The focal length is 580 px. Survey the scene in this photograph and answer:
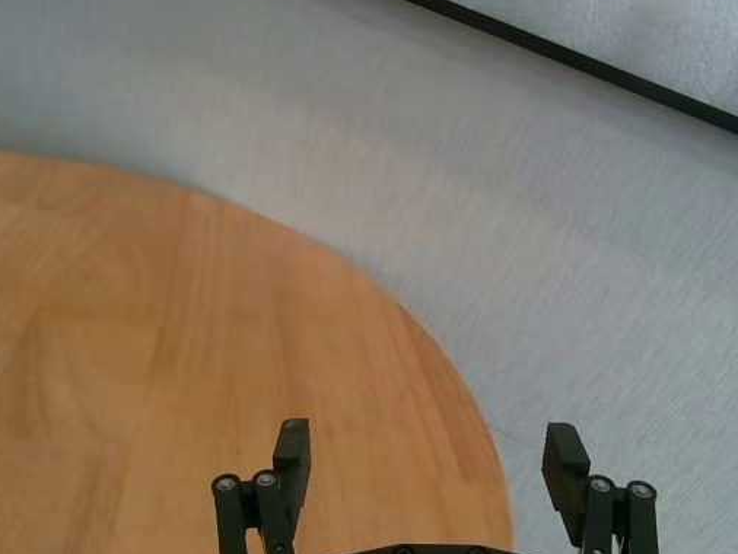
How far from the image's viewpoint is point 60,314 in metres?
0.378

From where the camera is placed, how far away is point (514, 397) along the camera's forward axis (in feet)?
1.940

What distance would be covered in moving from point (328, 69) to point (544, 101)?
193 millimetres

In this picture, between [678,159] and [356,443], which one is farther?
[678,159]

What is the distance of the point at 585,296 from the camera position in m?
0.530

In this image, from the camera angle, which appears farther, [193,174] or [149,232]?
[193,174]

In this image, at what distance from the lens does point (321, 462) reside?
33.9 centimetres

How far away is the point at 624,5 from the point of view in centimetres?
41.4

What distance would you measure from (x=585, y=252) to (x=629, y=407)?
169 millimetres

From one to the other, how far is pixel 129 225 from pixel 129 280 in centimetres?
8.7

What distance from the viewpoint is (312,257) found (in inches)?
21.90

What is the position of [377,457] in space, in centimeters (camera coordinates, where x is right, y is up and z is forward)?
(0.5, -11.2, 35.6)

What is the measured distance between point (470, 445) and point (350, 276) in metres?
0.214

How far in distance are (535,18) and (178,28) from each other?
33.1 centimetres

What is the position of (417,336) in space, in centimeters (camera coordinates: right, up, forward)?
(4.2, -5.1, 49.2)

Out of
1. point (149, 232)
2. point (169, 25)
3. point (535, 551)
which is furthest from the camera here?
point (535, 551)

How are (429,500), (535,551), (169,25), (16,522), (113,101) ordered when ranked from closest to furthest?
(16,522), (429,500), (169,25), (113,101), (535,551)

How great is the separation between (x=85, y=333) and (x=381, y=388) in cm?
20.0

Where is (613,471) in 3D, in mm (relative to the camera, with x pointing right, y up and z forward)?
(256, -204, 589)

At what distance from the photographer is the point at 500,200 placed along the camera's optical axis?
520 mm

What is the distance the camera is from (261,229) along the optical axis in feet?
1.875

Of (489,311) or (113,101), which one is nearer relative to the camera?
(489,311)

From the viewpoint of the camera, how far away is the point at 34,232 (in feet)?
1.466
